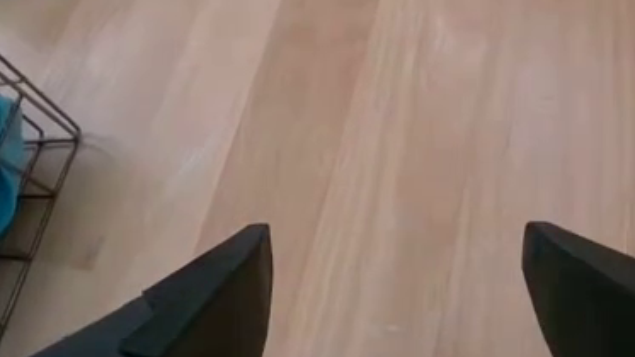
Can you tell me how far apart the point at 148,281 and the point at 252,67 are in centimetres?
9.7

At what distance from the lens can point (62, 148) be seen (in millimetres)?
267

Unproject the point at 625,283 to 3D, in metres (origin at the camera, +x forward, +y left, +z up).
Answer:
(0.074, -0.043, -0.014)

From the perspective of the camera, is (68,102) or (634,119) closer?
(634,119)

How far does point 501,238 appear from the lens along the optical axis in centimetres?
16.2

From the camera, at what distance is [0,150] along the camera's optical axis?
21.8cm

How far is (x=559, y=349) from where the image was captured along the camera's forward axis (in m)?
0.091

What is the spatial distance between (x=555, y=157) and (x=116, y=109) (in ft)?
0.640

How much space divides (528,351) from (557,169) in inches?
2.15

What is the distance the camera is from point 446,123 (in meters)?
0.187

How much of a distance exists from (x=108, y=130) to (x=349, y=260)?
0.466 ft

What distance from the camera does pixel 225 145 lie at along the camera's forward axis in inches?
8.84

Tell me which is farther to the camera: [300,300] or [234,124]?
[234,124]

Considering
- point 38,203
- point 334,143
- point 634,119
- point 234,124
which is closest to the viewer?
point 634,119

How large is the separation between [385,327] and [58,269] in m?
0.143

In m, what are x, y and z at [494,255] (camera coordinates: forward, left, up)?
(0.161, -0.052, -0.023)

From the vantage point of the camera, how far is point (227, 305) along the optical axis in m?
0.082

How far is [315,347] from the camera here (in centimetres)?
17.2

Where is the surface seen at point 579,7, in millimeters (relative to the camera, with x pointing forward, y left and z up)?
(185, -91, 59)

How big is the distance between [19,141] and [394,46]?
156 millimetres

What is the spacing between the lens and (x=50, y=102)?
10.68 inches

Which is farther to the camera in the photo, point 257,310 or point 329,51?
point 329,51

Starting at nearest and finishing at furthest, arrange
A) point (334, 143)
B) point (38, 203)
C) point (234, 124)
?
point (334, 143), point (234, 124), point (38, 203)
